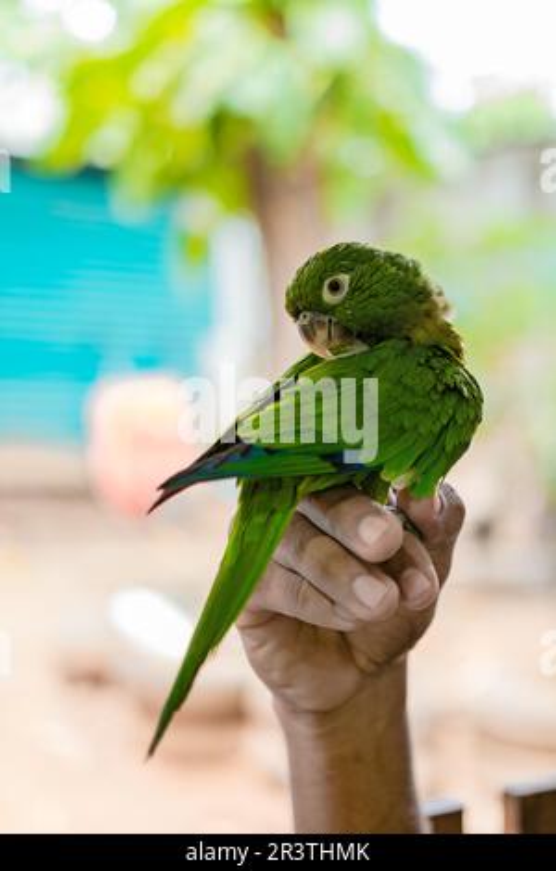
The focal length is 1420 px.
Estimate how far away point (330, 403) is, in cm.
50.5
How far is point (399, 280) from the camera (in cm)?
54.3
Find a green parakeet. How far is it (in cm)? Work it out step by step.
Location: (295, 458)
Opposite edges: (151, 751), (429, 280)
Size in pixels = √((429 - 151)² + (751 - 280)²) = 547 px
Actual size ≈ 20.0 cm
Depth = focal length · actual size / size in pixels = 1420 · 20.0 / 547 = 51.9 cm
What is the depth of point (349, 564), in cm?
50.0
